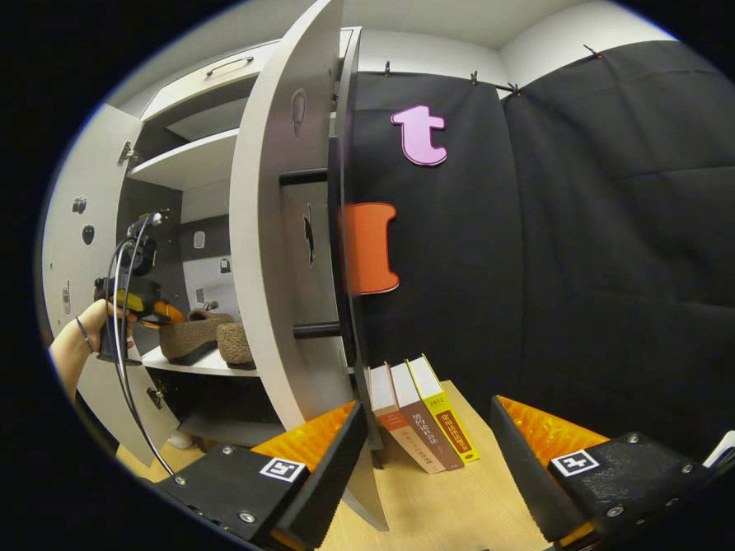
Behind the point at 282,368, at a greater camera distance, sits the point at 448,97, by 27.6 inches.
Weighing the point at 449,260 against the point at 257,151 for camera distance, the nearer is the point at 257,151.
The depth of the point at 611,410 is 16.9 inches.
